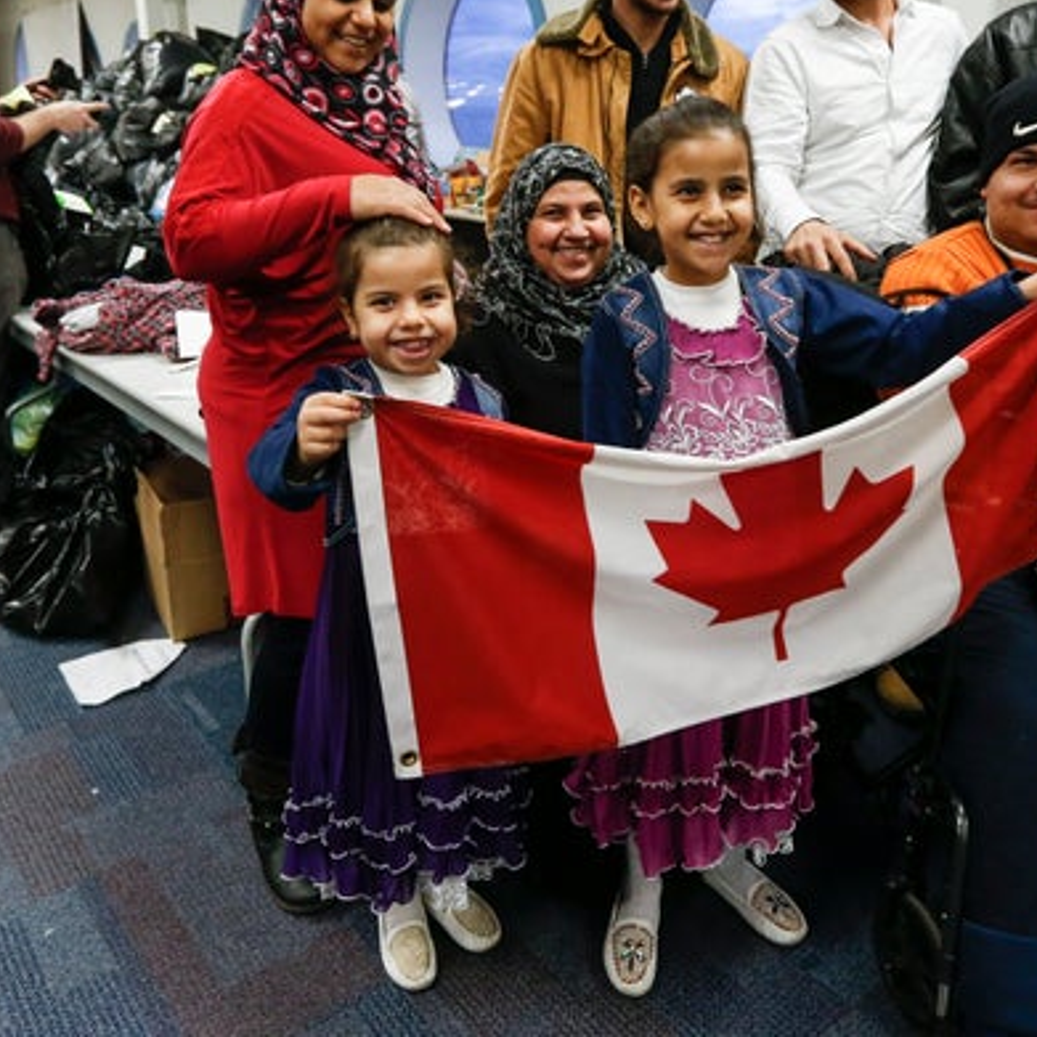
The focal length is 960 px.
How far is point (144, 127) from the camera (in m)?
3.920
